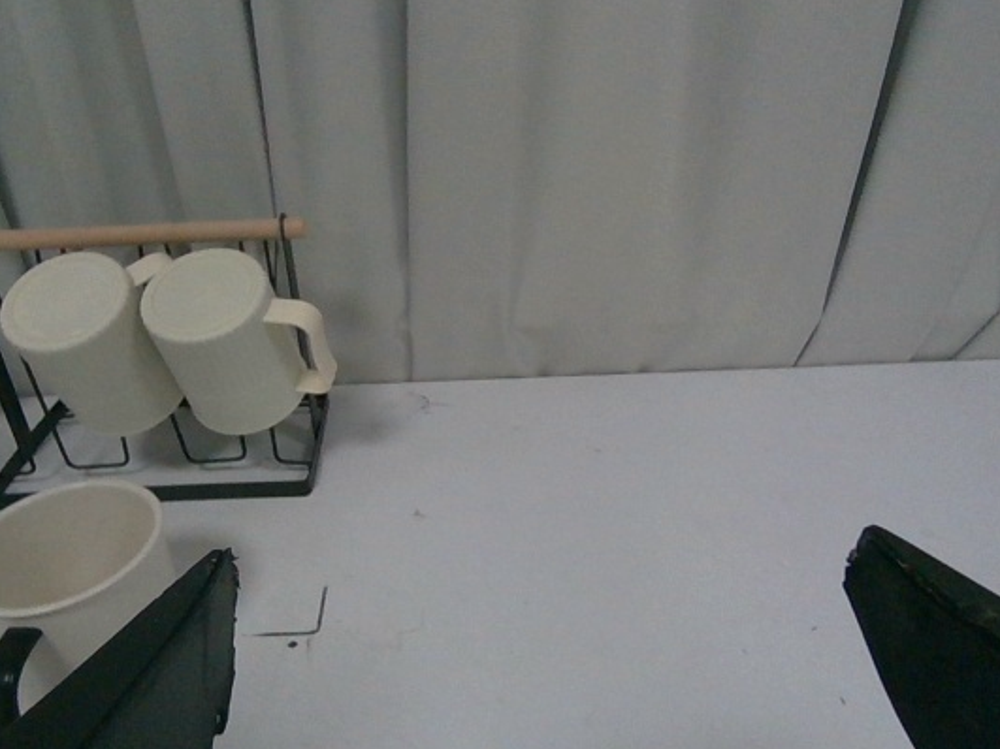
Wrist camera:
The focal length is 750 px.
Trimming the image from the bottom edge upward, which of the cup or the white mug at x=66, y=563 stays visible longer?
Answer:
The cup.
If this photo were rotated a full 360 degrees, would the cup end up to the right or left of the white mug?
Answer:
Right.
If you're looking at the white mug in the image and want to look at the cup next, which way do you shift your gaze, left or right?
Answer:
Right.
